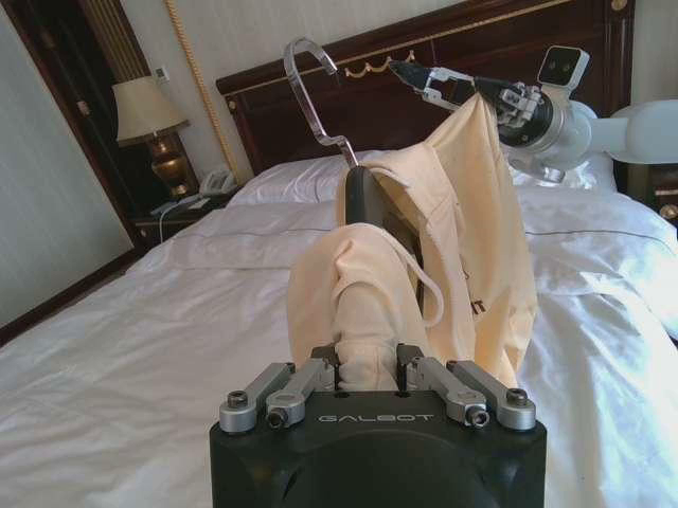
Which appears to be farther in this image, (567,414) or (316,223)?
(316,223)

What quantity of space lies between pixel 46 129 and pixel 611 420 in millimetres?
3872

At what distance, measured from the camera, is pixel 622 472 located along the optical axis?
1.807 ft

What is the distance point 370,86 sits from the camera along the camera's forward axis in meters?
1.96

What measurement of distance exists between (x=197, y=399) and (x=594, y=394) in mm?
737

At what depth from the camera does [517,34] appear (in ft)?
5.21

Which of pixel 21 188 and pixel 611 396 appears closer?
pixel 611 396

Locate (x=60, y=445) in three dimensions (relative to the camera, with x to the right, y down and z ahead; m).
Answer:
(-0.581, 0.386, 0.858)

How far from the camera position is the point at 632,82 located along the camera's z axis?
151.6 cm

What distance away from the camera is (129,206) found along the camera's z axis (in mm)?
3600

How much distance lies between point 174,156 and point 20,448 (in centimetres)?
202.8

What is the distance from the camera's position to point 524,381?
0.68m

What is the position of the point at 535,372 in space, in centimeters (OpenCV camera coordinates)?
(33.2, 19.2, 70.5)

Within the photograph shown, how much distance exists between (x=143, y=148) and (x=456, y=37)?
273.0cm

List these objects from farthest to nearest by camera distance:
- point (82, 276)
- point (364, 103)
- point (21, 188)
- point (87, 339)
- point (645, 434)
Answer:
point (82, 276) > point (21, 188) > point (364, 103) > point (87, 339) > point (645, 434)

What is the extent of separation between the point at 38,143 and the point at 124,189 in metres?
0.67

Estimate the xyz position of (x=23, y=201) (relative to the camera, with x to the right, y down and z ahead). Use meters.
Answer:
(-2.328, -0.426, 3.034)

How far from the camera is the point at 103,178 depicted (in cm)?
346.5

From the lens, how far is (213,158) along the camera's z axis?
2.72 m

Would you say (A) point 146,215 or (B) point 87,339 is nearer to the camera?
(B) point 87,339

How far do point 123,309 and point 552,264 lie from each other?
1308mm

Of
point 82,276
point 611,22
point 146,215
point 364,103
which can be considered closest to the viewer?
point 611,22

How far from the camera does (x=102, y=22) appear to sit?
254.8cm
